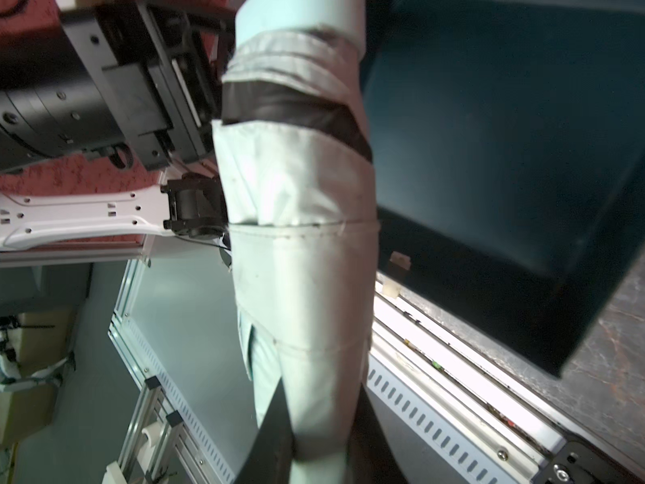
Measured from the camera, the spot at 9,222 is 32 cm away.
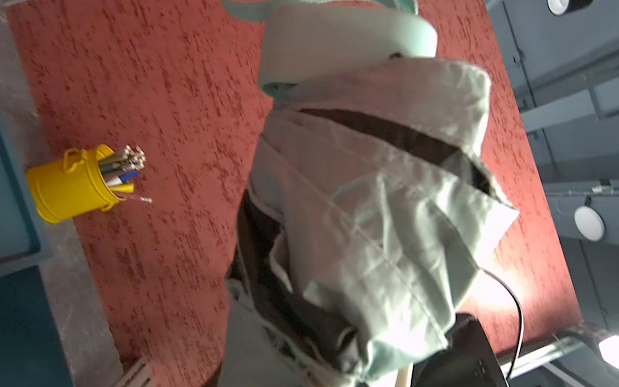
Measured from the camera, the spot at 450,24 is 81 cm away.
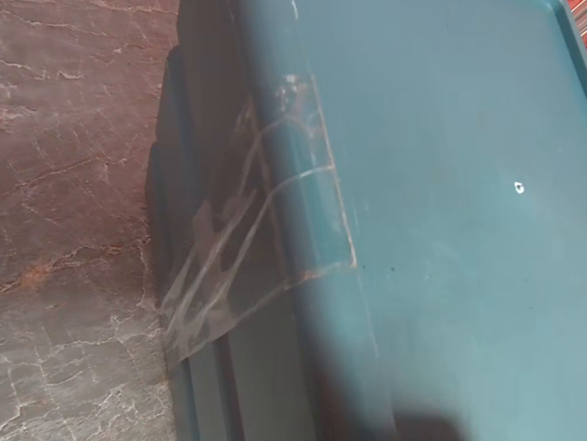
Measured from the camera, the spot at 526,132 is 15 cm away.
